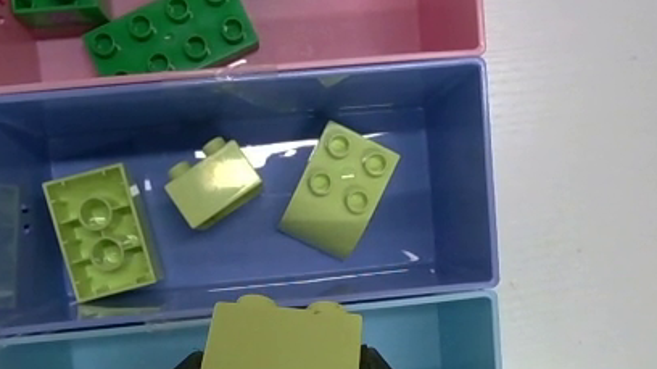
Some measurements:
[INFO] the small green brick at x=99, y=216 measured width: 0.034 m
[INFO] estimated 3D distance, the small green brick at x=99, y=216 to the pale yellow-green plastic brick at x=277, y=366: 0.147 m
[INFO] closer to camera (the pale yellow-green plastic brick at x=277, y=366 vs the small green brick at x=99, y=216): The pale yellow-green plastic brick
